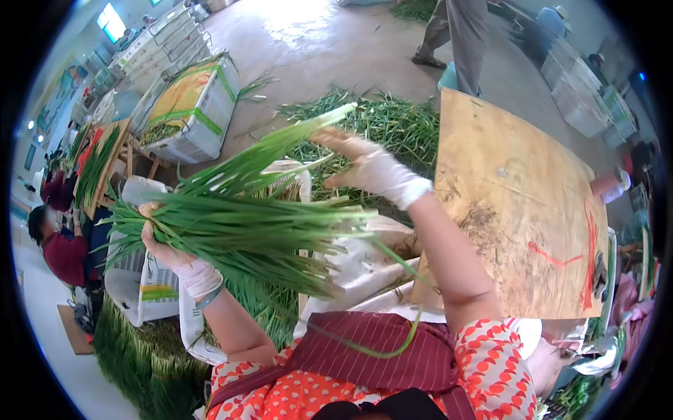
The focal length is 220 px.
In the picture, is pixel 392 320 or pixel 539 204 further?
pixel 539 204

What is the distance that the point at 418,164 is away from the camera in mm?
760

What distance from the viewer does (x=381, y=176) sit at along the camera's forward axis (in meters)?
0.256

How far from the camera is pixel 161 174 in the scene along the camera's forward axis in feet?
3.425

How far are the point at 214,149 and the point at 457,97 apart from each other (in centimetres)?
114.5

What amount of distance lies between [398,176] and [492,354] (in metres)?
0.239

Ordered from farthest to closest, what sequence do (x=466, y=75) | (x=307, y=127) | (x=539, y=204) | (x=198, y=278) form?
(x=466, y=75), (x=539, y=204), (x=198, y=278), (x=307, y=127)

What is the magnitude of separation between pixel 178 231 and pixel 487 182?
1.943 ft

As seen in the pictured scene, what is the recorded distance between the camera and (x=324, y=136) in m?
0.294

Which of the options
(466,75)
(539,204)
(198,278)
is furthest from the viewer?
(466,75)

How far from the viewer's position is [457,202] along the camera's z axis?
0.415 meters

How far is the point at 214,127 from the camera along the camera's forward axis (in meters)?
0.955

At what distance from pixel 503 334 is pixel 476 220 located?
29.0 centimetres

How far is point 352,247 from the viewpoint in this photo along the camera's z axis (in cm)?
46.3

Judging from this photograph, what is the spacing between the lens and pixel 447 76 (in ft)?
3.271

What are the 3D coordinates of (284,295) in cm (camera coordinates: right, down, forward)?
(-16.9, 26.6, 61.3)

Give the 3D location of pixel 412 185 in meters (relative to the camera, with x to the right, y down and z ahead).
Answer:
(0.089, -0.028, 0.251)

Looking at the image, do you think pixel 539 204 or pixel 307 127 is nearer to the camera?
pixel 307 127

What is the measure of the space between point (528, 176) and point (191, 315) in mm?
1126

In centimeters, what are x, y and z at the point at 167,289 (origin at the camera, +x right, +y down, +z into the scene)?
(-78.6, 37.1, 69.8)

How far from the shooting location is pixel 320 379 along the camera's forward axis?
18.6 cm

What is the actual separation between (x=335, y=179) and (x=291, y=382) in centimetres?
26.8
